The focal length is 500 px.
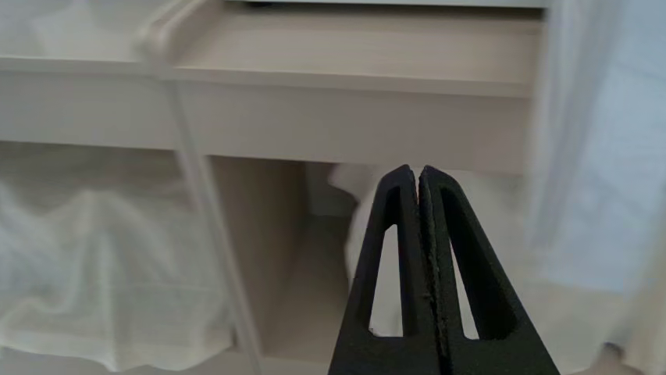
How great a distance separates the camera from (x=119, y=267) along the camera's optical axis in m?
0.818

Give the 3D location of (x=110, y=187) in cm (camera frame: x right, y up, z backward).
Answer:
(-33.7, -0.1, -80.6)

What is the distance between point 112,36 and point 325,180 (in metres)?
0.524

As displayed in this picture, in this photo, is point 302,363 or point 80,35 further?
point 302,363

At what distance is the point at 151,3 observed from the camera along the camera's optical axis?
623 millimetres

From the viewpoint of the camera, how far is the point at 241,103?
504mm

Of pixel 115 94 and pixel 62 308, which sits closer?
pixel 115 94

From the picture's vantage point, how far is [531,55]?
0.465m

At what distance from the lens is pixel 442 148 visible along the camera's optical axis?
1.606ft

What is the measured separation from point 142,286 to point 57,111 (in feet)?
1.182

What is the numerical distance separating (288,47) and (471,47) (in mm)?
177

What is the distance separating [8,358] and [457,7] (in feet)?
3.120

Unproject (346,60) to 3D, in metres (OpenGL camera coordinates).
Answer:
(0.014, 0.117, -0.475)

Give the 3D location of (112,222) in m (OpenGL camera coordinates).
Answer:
(-0.335, -0.054, -0.803)

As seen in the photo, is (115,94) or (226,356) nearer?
(115,94)

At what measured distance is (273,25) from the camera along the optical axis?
54.5cm

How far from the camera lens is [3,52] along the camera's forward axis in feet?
1.731

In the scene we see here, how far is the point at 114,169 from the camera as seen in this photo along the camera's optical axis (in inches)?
33.21

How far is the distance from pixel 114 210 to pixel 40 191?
14.0cm

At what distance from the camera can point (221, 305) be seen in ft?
2.677

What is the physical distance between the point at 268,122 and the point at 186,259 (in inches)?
15.29
